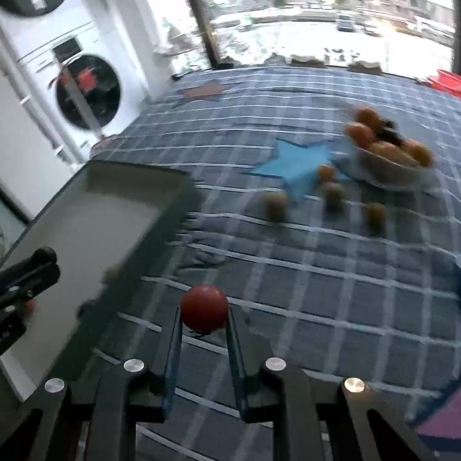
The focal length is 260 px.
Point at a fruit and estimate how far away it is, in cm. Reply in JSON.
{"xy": [204, 307], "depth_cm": 11.5}
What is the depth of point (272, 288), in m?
0.209
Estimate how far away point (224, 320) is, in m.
0.116
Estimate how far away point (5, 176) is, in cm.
74.8
